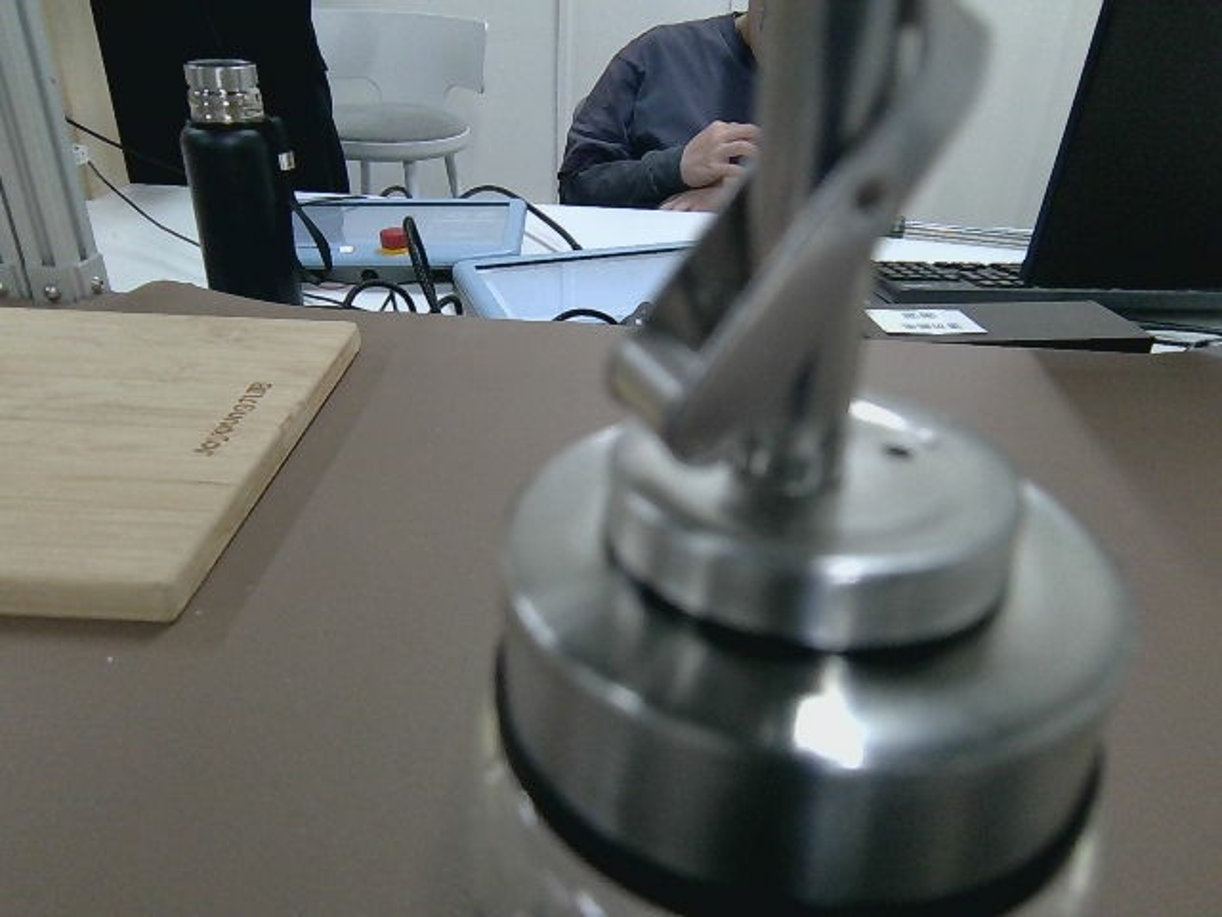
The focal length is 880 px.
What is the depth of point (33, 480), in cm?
34.5
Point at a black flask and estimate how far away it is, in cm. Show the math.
Position in the image: (241, 172)
Endpoints: (188, 184), (289, 179)
Span in pixels = sqrt((289 - 188)^2 + (184 - 179)^2) = 101 px
Real span: about 7.3 cm
Distance from the camera = focal length * real span / span in pixels = 880 * 7.3 / 101 = 63.6 cm
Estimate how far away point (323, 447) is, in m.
0.409
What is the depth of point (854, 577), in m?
0.155
